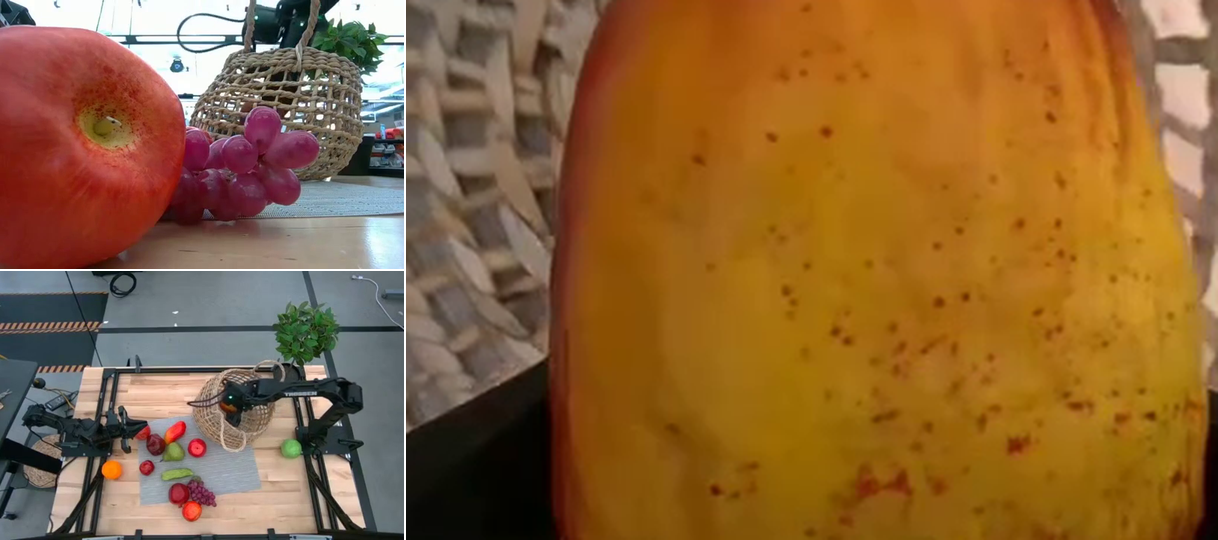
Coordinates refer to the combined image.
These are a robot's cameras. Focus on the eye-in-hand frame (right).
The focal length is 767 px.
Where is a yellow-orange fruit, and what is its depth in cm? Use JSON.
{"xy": [874, 270], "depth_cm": 6.5}
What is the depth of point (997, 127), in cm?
6.7
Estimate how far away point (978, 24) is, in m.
0.067
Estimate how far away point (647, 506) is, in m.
0.068
